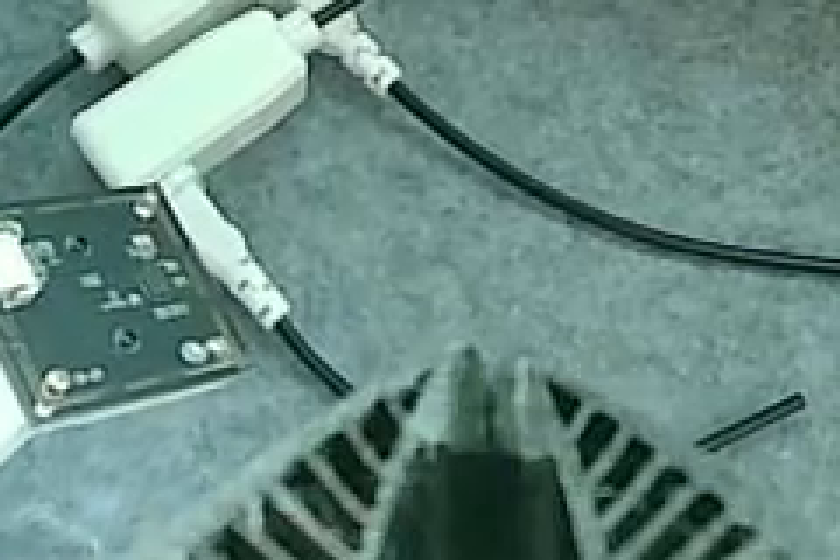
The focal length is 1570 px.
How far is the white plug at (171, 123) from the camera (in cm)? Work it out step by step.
Actual size ≈ 4.8 cm
Edges: (98, 170), (296, 44)
Size in pixels = √((296 − 98)² + (170 − 44)²) = 235 px
Depth = focal length × actual size / size in pixels = 1570 × 4.8 / 235 = 32.1 cm
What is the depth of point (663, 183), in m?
0.372
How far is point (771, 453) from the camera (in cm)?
34.7
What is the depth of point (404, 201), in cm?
36.1
